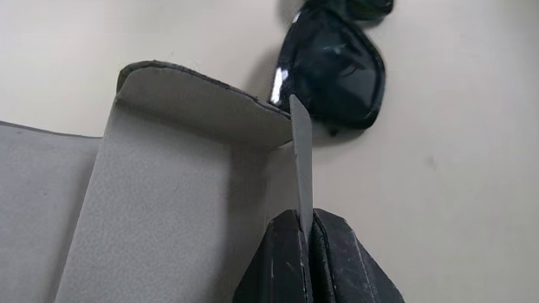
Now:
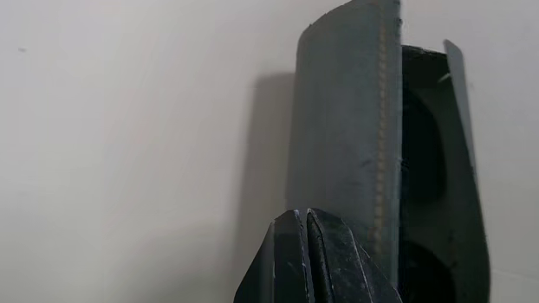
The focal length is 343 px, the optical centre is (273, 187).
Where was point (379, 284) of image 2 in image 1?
on the gripper
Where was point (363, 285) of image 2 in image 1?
on the gripper
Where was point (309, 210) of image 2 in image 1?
on the gripper
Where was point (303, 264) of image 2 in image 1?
on the gripper
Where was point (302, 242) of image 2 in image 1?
on the gripper
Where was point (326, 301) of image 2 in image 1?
on the gripper
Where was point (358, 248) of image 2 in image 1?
on the gripper
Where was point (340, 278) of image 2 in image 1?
on the gripper
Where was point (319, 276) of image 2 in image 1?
on the gripper
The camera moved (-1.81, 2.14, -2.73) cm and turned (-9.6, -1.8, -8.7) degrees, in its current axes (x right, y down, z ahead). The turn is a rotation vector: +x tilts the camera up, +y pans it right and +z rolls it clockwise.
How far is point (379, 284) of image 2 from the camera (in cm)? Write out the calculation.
Same point in image 1: it moves with the camera, so can't triangulate
Depth by eye ≈ 6.5 cm
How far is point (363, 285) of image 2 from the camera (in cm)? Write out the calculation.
Same point in image 1: it moves with the camera, so can't triangulate
Depth by eye ≈ 6.3 cm
